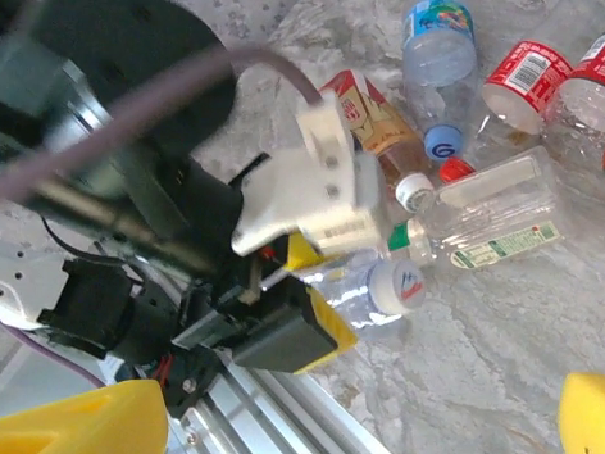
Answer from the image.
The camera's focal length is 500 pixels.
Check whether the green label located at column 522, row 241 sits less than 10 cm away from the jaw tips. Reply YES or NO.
NO
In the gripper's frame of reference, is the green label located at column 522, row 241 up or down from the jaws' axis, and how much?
9.9 cm down
